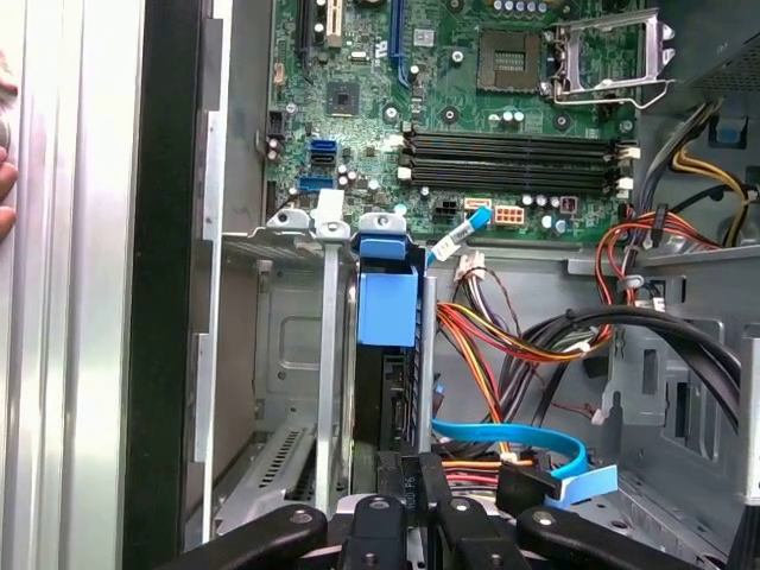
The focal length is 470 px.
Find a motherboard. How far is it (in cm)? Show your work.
Pixel: (410, 106)
Edge pixels: (269, 112), (635, 122)
Span in the image = √((635 - 269)² + (122 - 112)²) = 366 px
Actual span ≈ 24.3 cm
Distance from the camera = focal length · actual span / span in the image = 470 · 24.3 / 366 = 31.2 cm
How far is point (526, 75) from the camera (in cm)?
31.2
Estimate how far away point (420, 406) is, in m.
0.181
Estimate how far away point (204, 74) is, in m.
0.159
